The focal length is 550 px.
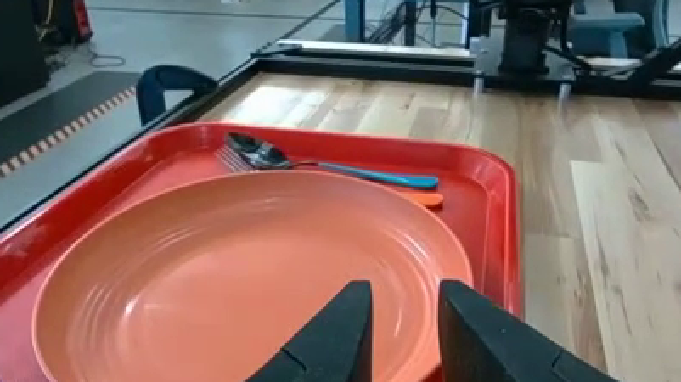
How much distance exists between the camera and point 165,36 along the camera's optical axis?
4406mm

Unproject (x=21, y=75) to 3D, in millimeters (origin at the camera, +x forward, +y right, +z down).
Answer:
(3491, -1978, -715)

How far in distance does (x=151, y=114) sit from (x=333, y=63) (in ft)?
0.85

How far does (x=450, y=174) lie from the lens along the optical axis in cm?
50.1

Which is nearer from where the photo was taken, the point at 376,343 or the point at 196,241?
the point at 376,343

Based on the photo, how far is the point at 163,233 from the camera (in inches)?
15.47

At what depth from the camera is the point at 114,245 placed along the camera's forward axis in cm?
36.5

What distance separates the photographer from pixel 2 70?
11.071 ft

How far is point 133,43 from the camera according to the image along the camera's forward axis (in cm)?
422.8

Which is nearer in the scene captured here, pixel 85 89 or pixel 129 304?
pixel 129 304

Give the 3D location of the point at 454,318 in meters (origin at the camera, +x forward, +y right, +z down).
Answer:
(0.089, 0.019, 0.021)

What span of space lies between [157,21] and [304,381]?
5312 millimetres

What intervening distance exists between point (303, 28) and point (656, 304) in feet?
14.06

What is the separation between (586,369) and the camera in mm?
69

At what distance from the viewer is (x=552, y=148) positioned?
1.819 feet

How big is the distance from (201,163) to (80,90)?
3471 mm

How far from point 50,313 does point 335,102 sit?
17.95 inches

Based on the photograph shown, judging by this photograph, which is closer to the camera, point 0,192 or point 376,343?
point 376,343

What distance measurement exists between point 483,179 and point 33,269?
359mm

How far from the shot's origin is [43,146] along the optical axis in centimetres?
284.8

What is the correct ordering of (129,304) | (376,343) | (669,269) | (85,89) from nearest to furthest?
(376,343), (129,304), (669,269), (85,89)

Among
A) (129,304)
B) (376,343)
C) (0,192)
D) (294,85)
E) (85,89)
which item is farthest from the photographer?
(85,89)

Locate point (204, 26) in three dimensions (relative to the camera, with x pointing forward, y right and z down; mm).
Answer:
(4664, -1126, -1367)
